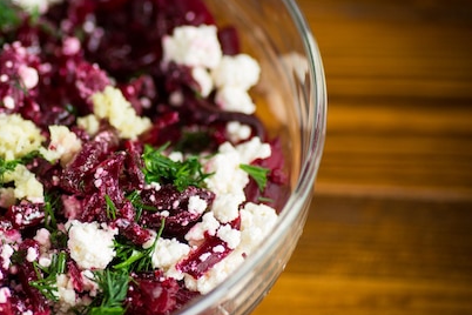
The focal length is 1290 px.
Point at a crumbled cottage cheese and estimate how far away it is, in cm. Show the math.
Position in the image: (214, 66)
Opposite edges: (174, 32), (254, 104)
Apparent size = sqrt((254 - 174)^2 + (104 - 32)^2) = 108 px
True size: about 3.7 cm
Depth = focal length * true size / apparent size = 1290 * 3.7 / 108 = 44.2 cm
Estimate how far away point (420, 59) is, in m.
0.533
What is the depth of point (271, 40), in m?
0.464
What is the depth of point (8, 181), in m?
0.398
